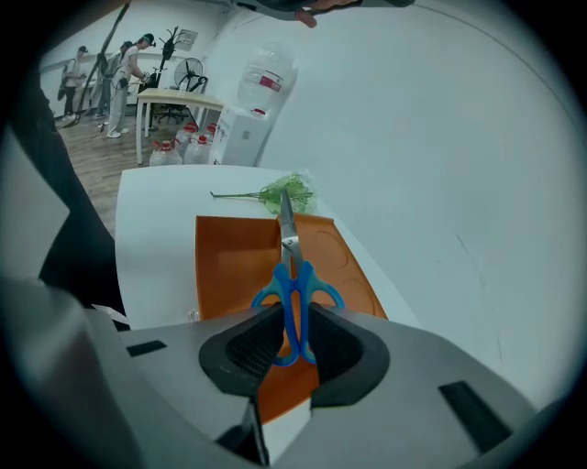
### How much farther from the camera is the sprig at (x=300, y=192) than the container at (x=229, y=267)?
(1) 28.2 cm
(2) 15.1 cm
2

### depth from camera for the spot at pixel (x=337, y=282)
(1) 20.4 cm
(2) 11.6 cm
1

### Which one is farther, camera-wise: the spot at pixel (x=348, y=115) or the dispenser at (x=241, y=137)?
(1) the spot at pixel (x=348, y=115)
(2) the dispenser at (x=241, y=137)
2

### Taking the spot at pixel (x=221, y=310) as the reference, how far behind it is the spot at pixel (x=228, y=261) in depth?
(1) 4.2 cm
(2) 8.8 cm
1

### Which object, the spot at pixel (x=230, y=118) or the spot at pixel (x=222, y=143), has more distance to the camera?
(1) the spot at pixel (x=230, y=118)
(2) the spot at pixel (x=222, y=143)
2

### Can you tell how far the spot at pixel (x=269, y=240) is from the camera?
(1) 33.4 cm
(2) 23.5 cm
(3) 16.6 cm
2

